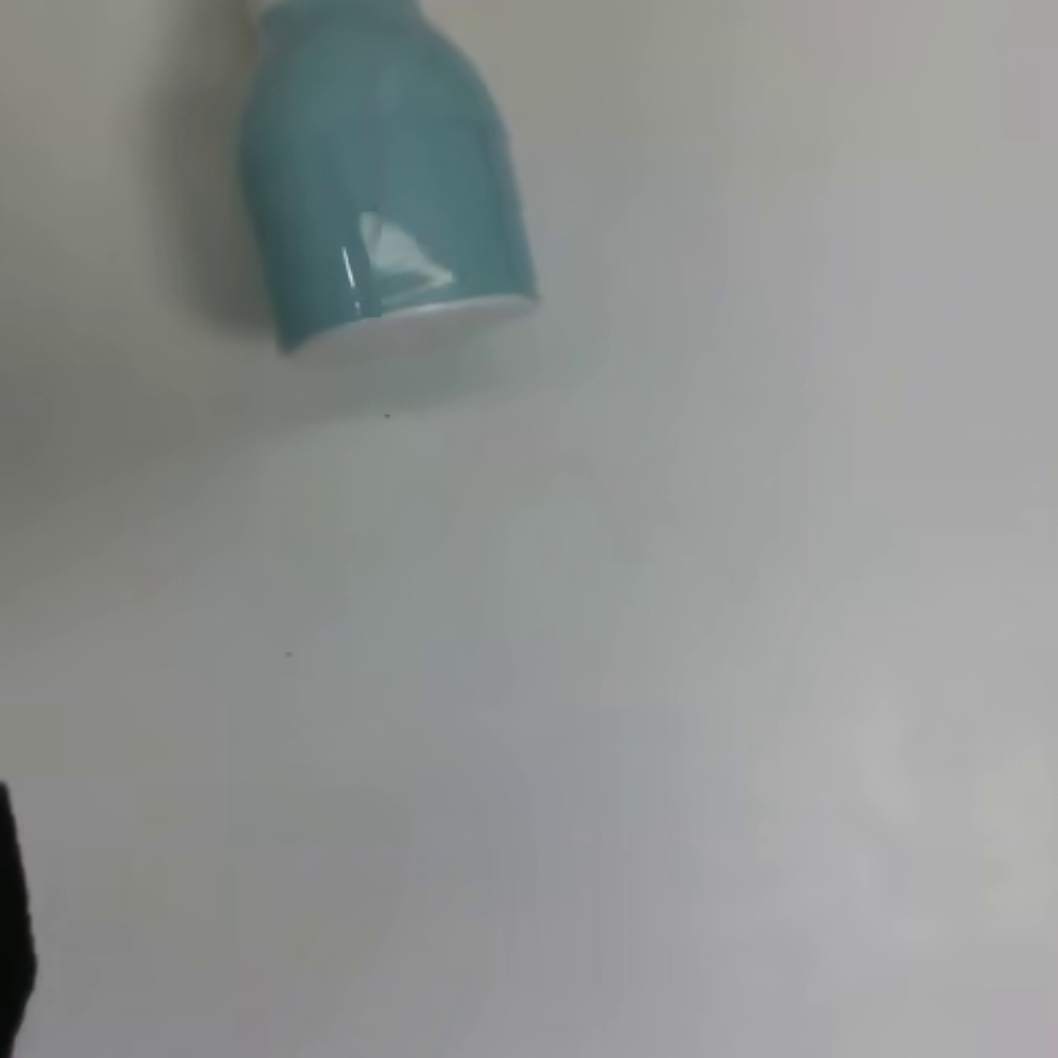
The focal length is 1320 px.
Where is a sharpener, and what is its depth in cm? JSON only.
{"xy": [384, 181], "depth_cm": 28.1}
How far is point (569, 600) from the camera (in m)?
0.374
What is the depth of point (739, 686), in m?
0.379
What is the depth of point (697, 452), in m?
0.377
